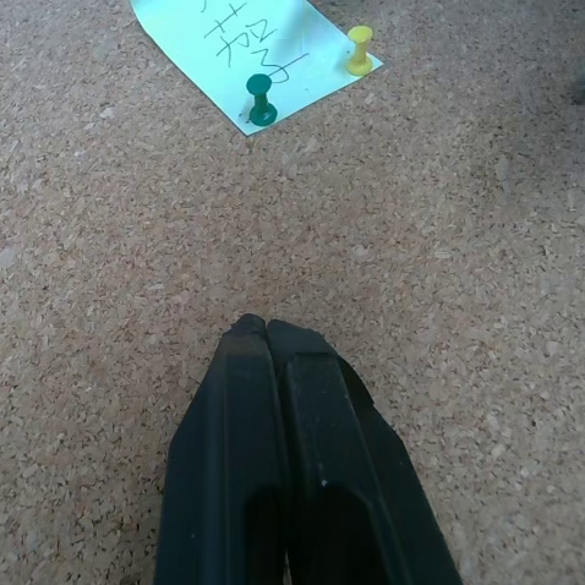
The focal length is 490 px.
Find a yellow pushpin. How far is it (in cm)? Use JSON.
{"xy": [361, 64], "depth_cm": 14.5}
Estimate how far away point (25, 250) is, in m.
0.123
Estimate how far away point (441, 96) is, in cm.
13.9
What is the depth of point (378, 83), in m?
0.143
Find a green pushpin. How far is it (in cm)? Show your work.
Pixel: (263, 115)
Edges: (260, 73), (264, 125)
Apparent size = sqrt((264 - 260)^2 + (125 - 73)^2) = 52 px
True size ≈ 1.4 cm
Distance = focal length * true size / apparent size = 490 * 1.4 / 52 = 13.2 cm
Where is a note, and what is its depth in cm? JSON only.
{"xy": [222, 42], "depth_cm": 15.6}
